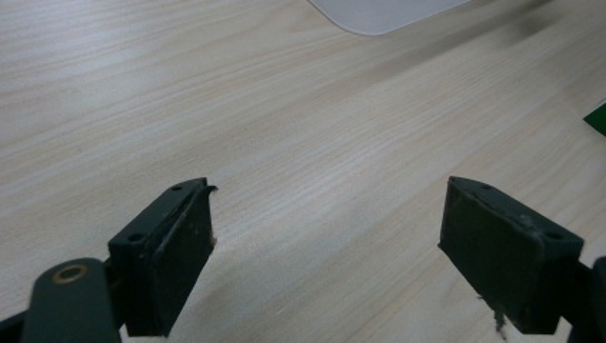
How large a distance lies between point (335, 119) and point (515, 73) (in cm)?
15.5

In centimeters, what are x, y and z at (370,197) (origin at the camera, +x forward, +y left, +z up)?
(14.9, -3.2, -1.3)

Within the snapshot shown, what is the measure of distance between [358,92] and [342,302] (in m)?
0.120

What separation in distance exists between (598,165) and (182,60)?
0.256m

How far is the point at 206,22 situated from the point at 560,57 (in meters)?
0.275

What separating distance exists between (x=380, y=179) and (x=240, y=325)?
0.092 meters

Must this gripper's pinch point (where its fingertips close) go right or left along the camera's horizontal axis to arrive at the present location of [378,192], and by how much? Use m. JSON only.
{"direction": "right", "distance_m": 0.027}

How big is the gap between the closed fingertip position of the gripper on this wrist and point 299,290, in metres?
0.042

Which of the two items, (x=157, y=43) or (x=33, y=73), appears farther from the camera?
(x=157, y=43)

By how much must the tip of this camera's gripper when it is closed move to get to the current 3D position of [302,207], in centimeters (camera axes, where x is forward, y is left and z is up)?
(2.7, 1.0, -0.9)

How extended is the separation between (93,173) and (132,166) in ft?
0.050

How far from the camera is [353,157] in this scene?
0.160m

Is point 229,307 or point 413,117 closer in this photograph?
point 229,307

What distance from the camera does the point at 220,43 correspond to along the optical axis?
18.8 centimetres

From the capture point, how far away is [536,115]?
0.670 feet

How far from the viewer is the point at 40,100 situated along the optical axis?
5.74 inches

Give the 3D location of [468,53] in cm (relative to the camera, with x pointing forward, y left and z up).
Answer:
(22.9, -12.3, 8.8)

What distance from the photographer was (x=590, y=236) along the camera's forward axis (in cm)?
15.9

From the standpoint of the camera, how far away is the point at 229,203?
13.5 cm

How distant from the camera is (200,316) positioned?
111 millimetres

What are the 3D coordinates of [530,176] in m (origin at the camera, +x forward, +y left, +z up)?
(0.174, -0.129, -0.003)

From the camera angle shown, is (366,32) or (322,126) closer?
(322,126)

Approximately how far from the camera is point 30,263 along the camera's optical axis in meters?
0.110

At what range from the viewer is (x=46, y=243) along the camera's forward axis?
11.5 cm

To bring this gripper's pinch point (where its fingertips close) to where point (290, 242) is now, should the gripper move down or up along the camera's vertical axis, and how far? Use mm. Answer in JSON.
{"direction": "down", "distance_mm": 22}

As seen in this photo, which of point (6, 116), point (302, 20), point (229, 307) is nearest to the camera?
point (229, 307)

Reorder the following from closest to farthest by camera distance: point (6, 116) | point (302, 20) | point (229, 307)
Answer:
point (229, 307)
point (6, 116)
point (302, 20)
